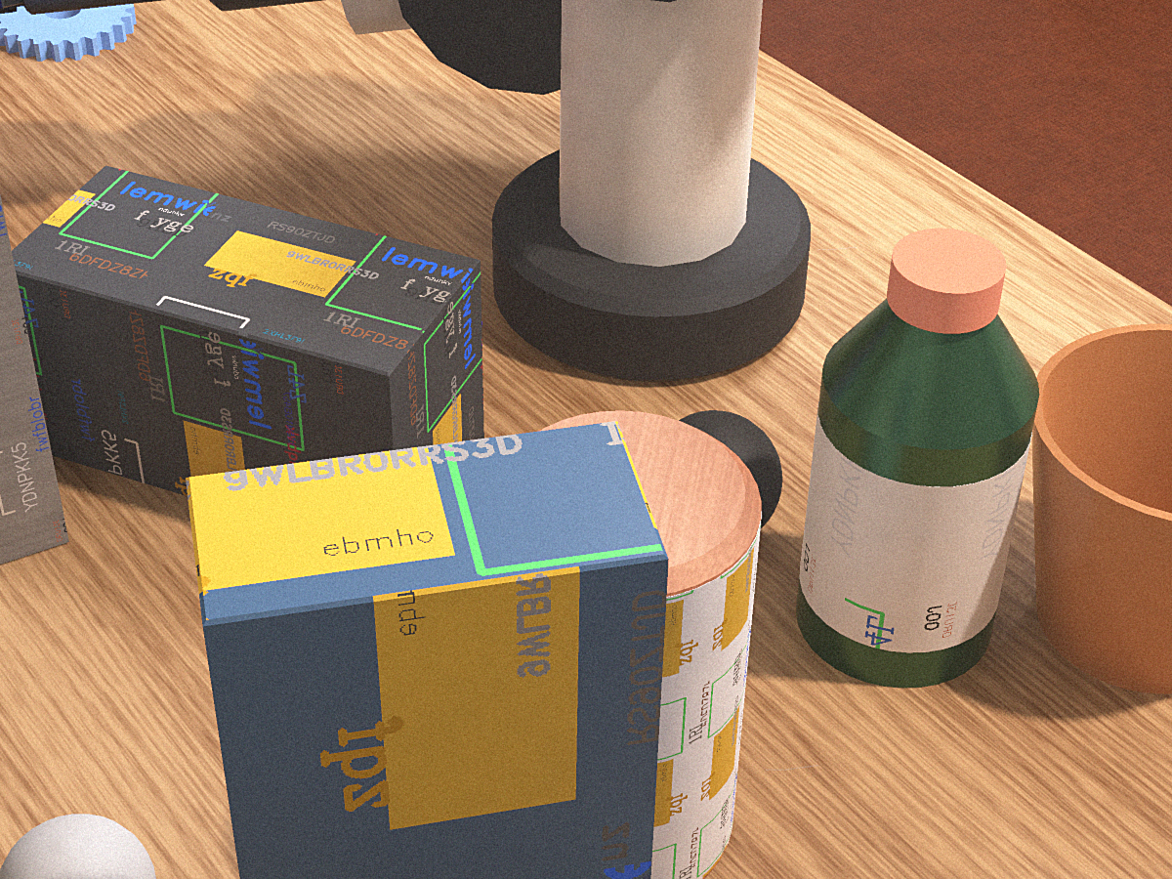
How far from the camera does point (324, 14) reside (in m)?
0.914

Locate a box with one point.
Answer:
[240,334]

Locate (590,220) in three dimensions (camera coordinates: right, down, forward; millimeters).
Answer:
(2, -75, 708)

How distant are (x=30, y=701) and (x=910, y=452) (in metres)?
0.262

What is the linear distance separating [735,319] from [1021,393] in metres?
0.163

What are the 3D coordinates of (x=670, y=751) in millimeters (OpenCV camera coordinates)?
(21, 76, 503)

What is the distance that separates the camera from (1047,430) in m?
0.576

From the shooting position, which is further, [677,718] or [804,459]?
[804,459]

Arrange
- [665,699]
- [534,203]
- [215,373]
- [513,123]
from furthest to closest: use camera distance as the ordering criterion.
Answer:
1. [513,123]
2. [534,203]
3. [215,373]
4. [665,699]

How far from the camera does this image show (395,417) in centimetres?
61.0

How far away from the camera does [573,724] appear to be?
1.385 feet

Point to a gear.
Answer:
[65, 31]

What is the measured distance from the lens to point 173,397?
0.640 metres

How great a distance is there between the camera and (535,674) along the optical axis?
1.346ft

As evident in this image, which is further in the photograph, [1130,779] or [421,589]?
[1130,779]

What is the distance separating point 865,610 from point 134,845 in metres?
0.213

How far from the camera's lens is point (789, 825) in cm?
56.7

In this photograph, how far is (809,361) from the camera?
28.60 inches

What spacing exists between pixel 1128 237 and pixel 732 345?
1.631 meters
